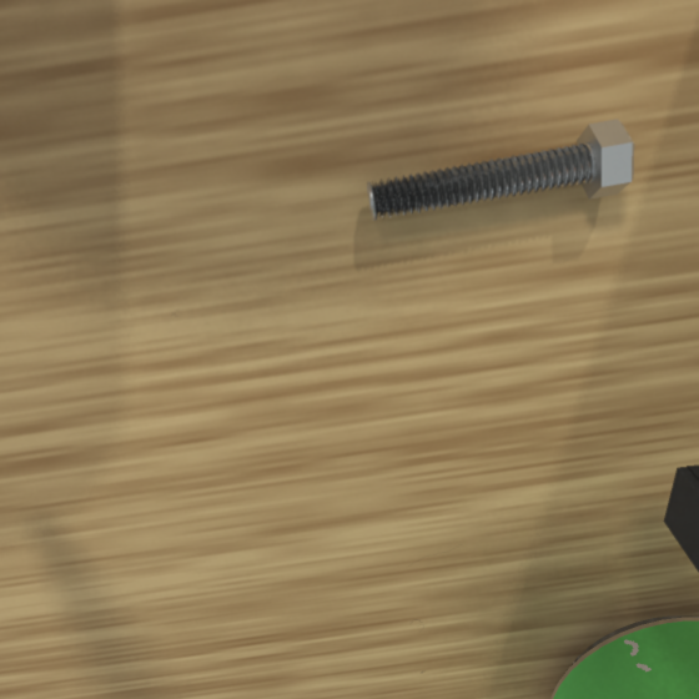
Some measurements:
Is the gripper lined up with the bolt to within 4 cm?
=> no
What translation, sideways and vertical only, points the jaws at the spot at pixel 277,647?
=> 0.6 cm left, 6.2 cm down
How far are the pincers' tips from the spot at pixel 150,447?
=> 3.9 cm
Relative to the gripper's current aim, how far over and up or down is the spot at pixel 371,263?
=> 1.4 cm right, 2.5 cm up
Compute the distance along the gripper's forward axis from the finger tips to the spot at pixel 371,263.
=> 2.9 cm
